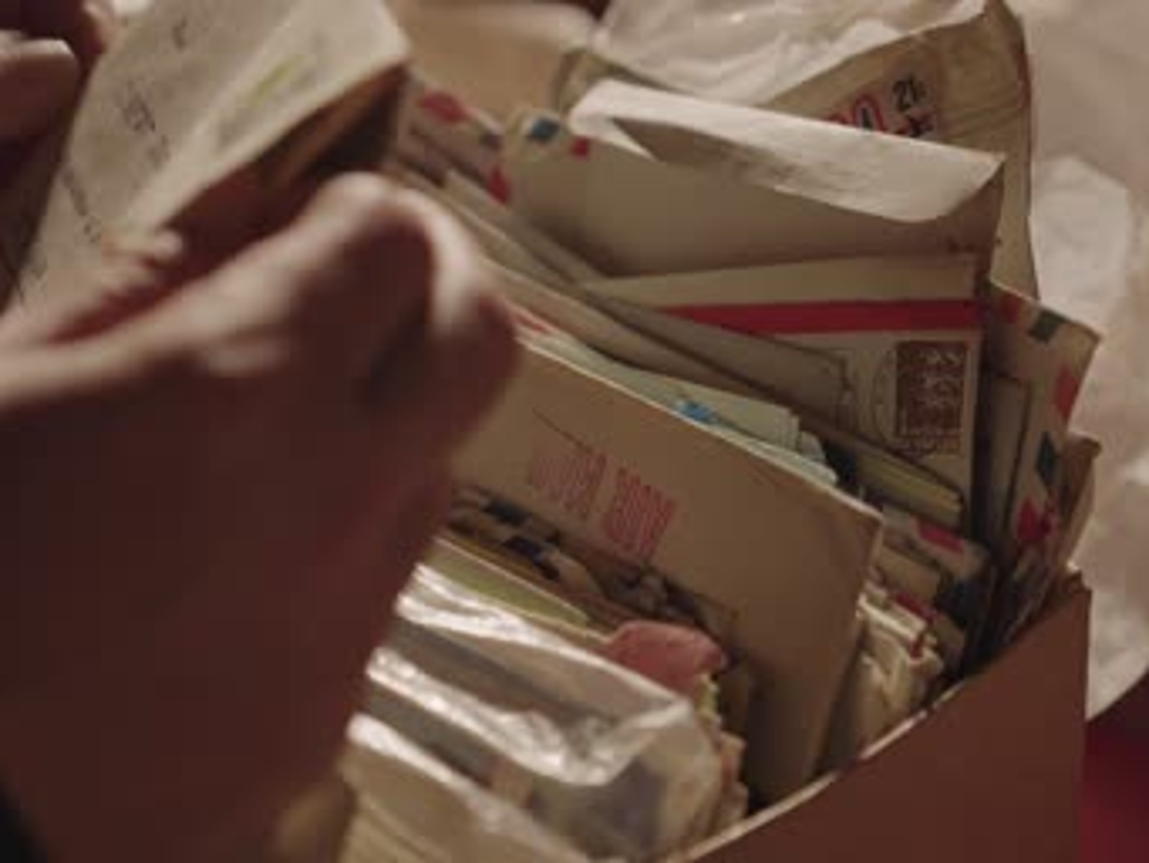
**From the envelope seen at 739,187, how far is the plastic wrapper seen at 547,726? No need to be exact.**
~174 millimetres

**From the camera, how far is the plastic wrapper seen at 547,726? No need to be exact.**
~602 millimetres

**How far off is the envelope seen at 739,187 from whoever took this picture? No need to be exact.**
~676 millimetres

**Find the distance between the brown paper envelope seen at 695,534 and the camera. No need to be exact.**
~634 millimetres

**Which is at a greater distance from the camera, pixel 507,190 or pixel 742,477?**
pixel 507,190

**Can you tell how far pixel 604,766 is from the camera? No need to be exact.**
~584 millimetres

